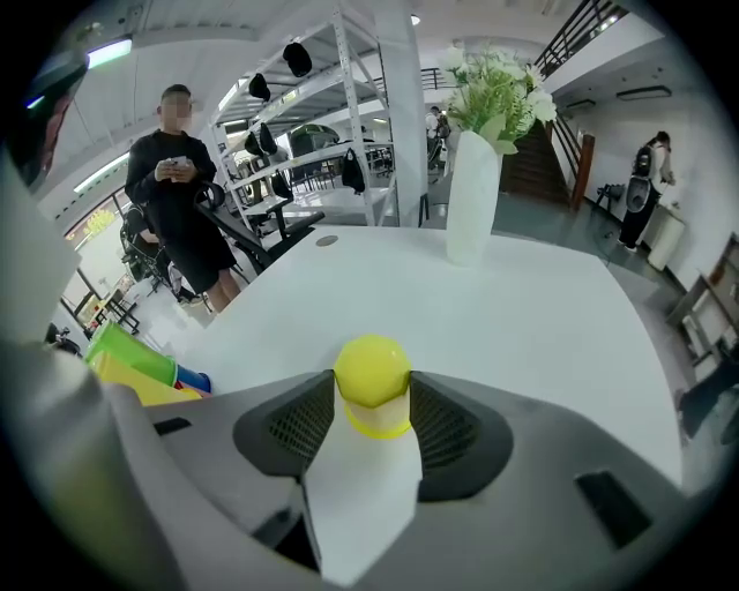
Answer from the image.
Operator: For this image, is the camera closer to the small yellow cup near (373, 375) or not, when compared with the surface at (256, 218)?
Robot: yes
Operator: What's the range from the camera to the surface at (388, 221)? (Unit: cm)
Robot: 173.7 cm
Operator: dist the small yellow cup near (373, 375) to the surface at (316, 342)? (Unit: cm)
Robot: 12.9 cm
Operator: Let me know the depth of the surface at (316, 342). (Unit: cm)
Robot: 21.2 cm
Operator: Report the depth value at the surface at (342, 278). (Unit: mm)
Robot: 305 mm
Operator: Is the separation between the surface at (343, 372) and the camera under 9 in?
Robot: yes
